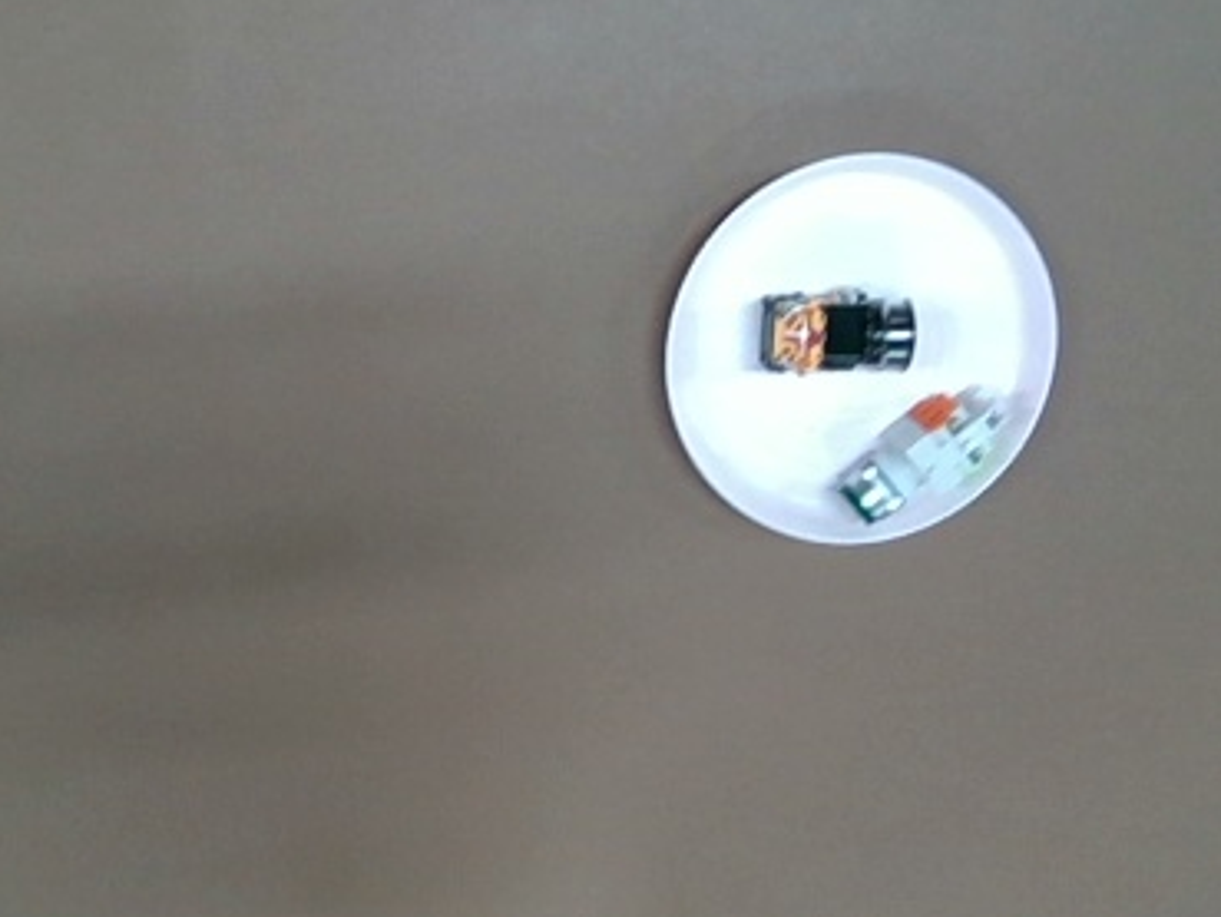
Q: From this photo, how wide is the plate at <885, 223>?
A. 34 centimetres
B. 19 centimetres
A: B
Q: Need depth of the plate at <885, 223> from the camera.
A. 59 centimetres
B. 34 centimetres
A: A
